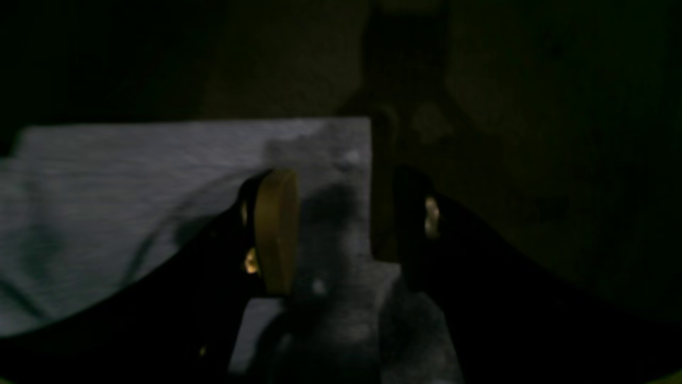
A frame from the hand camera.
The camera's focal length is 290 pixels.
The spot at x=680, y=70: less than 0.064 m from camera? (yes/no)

No

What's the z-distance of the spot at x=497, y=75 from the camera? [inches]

It's 5.7 in away.

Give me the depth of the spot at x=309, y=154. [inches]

Depth: 5.6 in.

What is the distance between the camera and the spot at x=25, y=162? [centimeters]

13.4 cm.

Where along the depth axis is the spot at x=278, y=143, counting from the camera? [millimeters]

It's roughly 141 mm from the lens.

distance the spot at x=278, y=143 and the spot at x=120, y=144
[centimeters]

Roughly 7.3 cm in a straight line.

